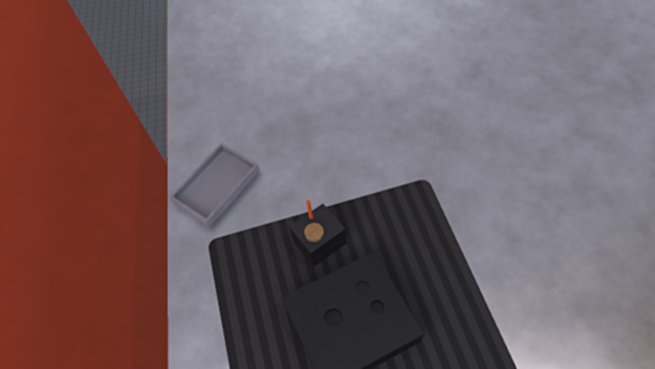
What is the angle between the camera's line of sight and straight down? 32°
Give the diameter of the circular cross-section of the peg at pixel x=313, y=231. 3 cm
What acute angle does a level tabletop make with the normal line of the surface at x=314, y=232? 89°
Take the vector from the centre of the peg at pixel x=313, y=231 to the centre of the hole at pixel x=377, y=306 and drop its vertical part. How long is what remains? 13 cm
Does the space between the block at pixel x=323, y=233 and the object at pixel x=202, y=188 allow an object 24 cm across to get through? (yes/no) No
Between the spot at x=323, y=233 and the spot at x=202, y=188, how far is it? 24 cm
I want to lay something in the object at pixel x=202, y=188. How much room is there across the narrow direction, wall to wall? 7 cm
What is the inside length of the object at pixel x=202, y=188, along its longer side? 12 cm
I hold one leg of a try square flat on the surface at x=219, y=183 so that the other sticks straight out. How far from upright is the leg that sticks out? 0°
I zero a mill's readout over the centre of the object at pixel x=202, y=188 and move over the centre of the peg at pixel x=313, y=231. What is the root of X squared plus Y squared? 20 cm
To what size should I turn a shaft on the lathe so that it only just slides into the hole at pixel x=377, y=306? 2 cm
